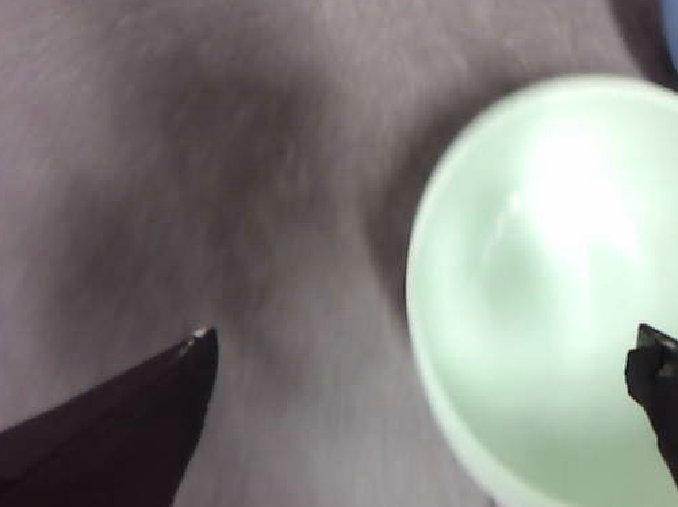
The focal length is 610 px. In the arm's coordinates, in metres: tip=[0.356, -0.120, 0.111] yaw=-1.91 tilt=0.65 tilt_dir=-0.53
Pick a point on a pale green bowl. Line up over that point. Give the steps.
Pale green bowl: pixel (598, 208)
Where the gripper would land: (387, 369)
Gap right in the image ≈ 0.082 m
Gap up in the image ≈ 0.063 m
Image right, in the arm's axes = (cos(yaw), sin(yaw)) = (cos(-1.91), sin(-1.91)) = (-0.333, -0.943)
Image up, in the arm's axes = (-sin(yaw), cos(yaw)) = (0.943, -0.333)
Move = gap right · image right + gap up · image up = 0.082 · (-0.333, -0.943) + 0.063 · (0.943, -0.333) = (0.032, -0.098) m
Goal = tip + move = (0.356, -0.120) + (0.032, -0.098) = (0.388, -0.218) m
Length of the move = √(0.032² + (-0.098)²) = 0.103 m
Lined up before moving (within 0.02 m)? 0.103 ≥ 0.02, so no
